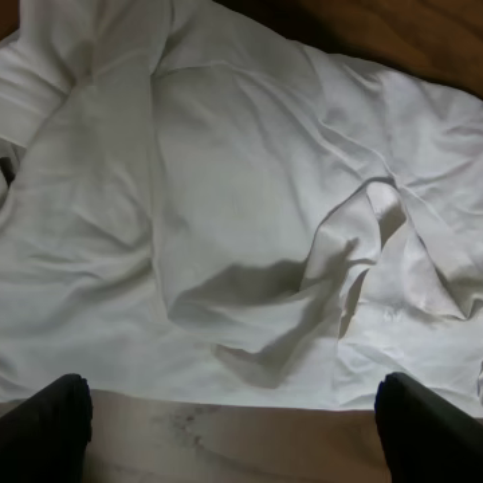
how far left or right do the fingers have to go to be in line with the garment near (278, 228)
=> 1.9cm right
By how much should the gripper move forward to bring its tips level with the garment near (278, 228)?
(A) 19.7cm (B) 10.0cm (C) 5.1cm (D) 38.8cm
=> B
